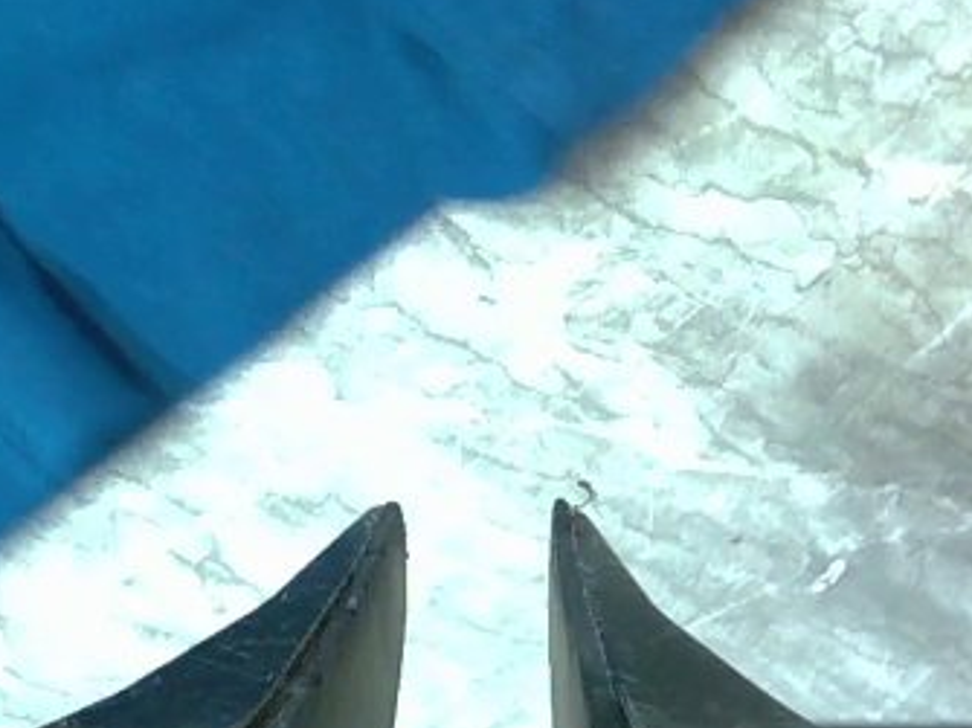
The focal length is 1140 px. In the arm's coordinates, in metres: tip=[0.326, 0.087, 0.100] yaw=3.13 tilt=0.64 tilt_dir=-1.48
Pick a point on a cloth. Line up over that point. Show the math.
Cloth: at (21, 44)
Where the gripper would land: (525, 381)
Offset right in the image: about -0.100 m
Offset up in the image: about 0.068 m
Image right, in the arm's axes = (cos(yaw), sin(yaw)) = (cos(3.13), sin(3.13)) = (-1.000, 0.012)
Image up, in the arm's axes = (-sin(yaw), cos(yaw)) = (-0.012, -1.000)
Move = offset right * image right + offset up * image up = -0.100 * (-1.000, 0.012) + 0.068 * (-0.012, -1.000) = (0.099, -0.069) m
New position = tip + move = (0.326, 0.087) + (0.099, -0.069) = (0.425, 0.018) m
Distance to move = sqrt(0.099^2 + (-0.069)^2) = 0.121 m
Lined up to begin with (within 0.02 m)? 0.121 >= 0.02, so no
